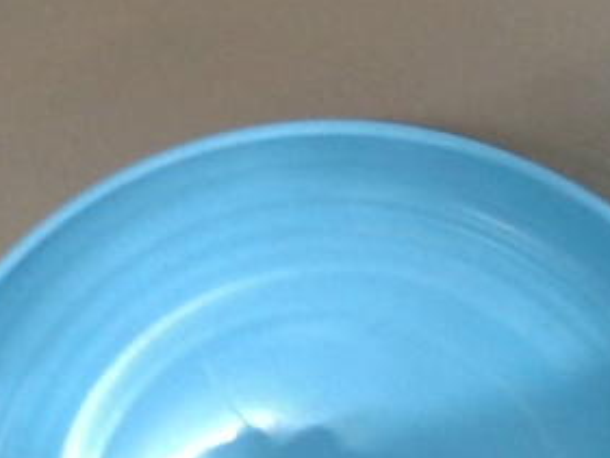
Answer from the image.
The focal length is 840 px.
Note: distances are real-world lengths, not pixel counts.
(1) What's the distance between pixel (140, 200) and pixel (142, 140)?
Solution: About 0.029 metres.
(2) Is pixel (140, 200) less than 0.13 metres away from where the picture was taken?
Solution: No.
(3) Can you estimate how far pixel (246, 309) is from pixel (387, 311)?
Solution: About 0.033 metres.
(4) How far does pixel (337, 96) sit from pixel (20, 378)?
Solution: About 0.102 metres.
